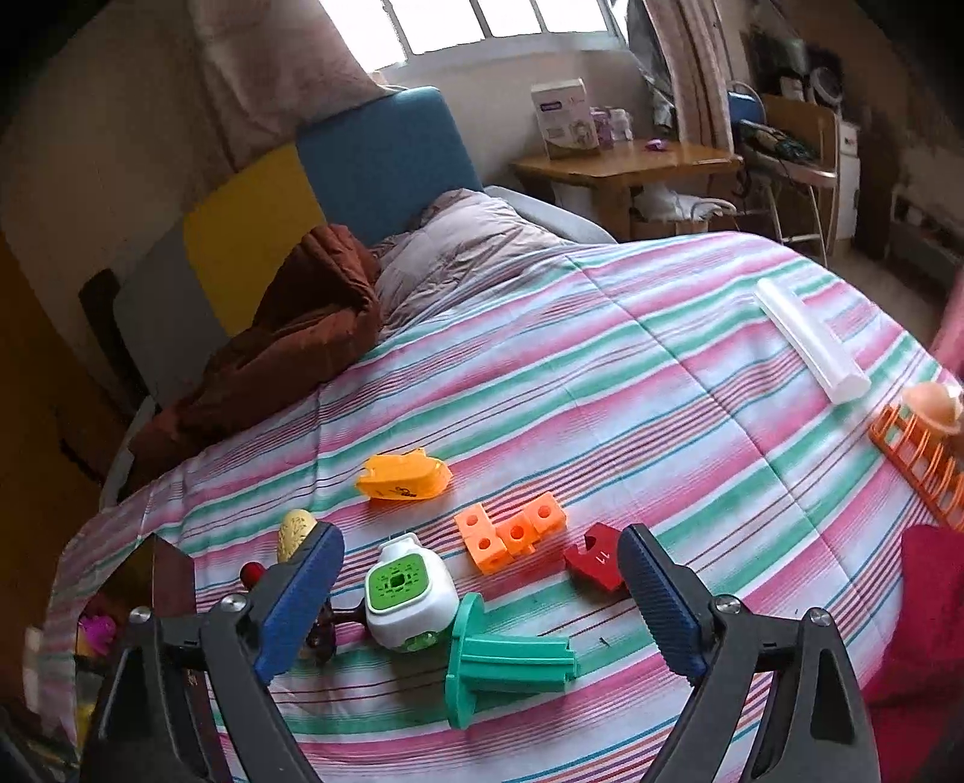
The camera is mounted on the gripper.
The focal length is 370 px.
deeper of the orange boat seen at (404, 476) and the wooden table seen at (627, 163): the wooden table
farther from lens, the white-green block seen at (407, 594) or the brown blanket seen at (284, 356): the brown blanket
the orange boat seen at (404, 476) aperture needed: 3.5 centimetres
